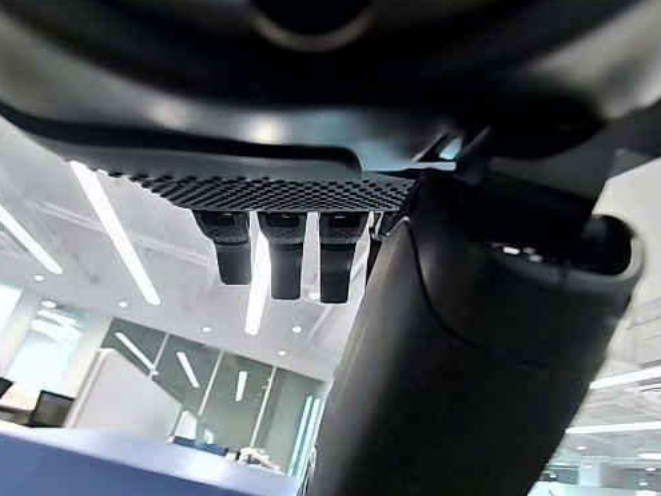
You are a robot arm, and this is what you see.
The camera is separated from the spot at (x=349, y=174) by 0.072 m.
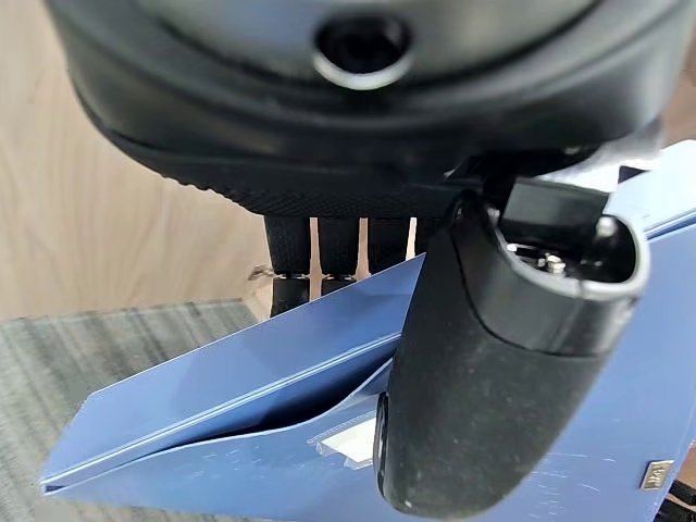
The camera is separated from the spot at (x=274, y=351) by 0.115 m.
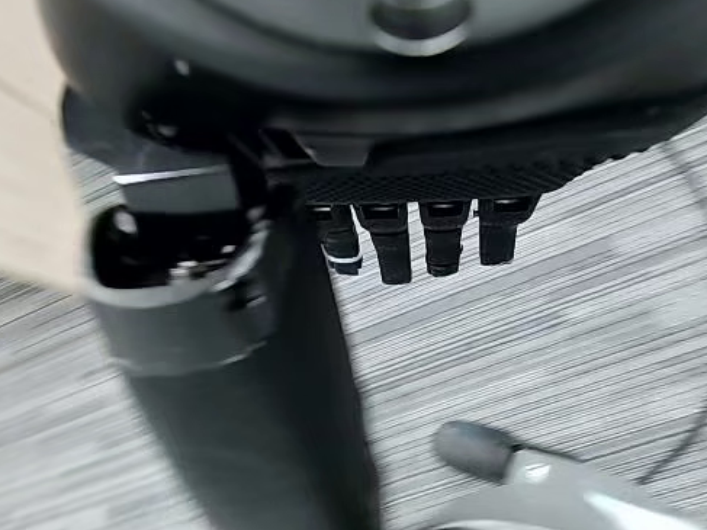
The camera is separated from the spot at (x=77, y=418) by 0.763 m.
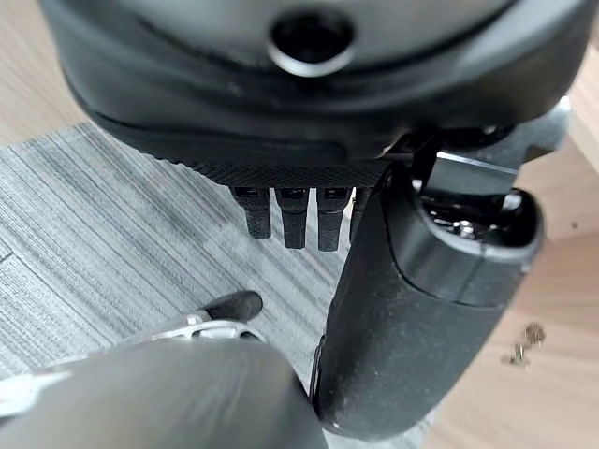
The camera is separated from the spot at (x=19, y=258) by 0.487 m.
